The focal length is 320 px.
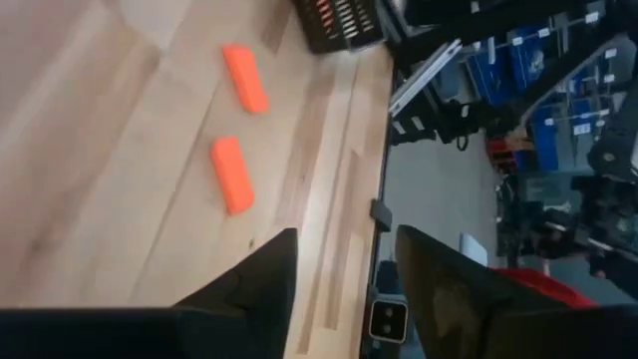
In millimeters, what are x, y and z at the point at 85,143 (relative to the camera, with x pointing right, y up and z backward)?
(-132, 22, -179)

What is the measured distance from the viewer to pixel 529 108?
0.627 meters

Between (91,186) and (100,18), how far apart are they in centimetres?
10.2

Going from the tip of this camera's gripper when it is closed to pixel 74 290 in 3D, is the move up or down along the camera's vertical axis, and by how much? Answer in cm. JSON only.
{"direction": "down", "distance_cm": 3.8}

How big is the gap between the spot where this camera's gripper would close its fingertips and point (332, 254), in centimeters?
25.3

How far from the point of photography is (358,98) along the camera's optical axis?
443 mm

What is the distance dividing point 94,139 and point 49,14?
69 mm

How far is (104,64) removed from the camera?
191mm

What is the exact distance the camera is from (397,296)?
0.399 m

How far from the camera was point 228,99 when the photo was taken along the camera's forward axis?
265 mm

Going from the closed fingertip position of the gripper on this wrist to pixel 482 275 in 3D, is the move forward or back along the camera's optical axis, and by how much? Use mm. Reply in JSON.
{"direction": "back", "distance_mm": 39}

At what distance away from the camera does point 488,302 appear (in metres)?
0.059

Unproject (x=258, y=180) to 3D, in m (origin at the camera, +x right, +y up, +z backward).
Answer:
(-0.054, 0.002, -0.282)

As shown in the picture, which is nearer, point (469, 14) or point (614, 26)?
point (469, 14)

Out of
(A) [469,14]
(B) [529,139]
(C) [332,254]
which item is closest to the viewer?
(C) [332,254]

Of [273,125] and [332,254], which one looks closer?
[273,125]

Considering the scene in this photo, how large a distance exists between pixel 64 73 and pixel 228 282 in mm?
181

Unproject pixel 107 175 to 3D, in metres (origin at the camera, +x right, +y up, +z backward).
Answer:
(-0.125, 0.005, -0.186)

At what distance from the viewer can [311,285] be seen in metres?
0.322

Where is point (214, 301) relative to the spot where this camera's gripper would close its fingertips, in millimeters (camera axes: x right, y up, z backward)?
(-30, -3, 50)

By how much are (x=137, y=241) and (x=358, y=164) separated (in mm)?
286

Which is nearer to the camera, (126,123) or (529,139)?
(126,123)

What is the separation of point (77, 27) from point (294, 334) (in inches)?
10.95

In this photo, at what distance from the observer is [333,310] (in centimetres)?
34.6

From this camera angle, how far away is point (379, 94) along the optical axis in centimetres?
50.3

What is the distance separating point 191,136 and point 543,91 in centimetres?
67.1

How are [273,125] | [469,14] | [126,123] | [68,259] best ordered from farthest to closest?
[469,14]
[273,125]
[126,123]
[68,259]
